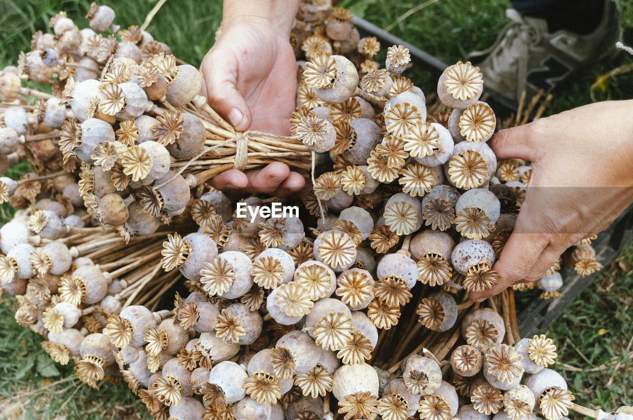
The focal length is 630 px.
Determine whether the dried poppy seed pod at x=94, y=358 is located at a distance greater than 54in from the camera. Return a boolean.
False
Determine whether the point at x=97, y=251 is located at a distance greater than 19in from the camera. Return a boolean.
True
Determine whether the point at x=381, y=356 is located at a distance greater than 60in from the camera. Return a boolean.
False
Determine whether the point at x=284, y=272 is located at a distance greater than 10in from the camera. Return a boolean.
True
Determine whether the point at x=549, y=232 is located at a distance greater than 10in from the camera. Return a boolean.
True
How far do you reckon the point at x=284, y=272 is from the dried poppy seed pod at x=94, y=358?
My estimate is 21.5cm.
